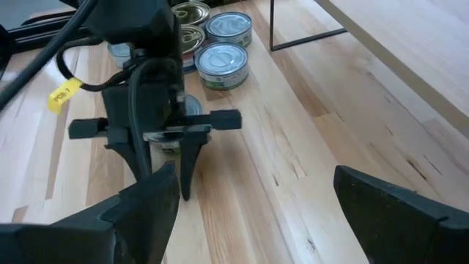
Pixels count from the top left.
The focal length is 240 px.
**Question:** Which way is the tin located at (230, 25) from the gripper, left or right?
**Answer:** left

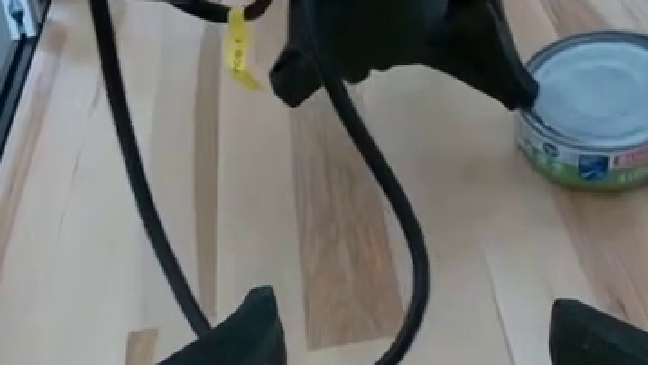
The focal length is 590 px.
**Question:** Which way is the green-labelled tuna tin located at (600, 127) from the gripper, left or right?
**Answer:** right

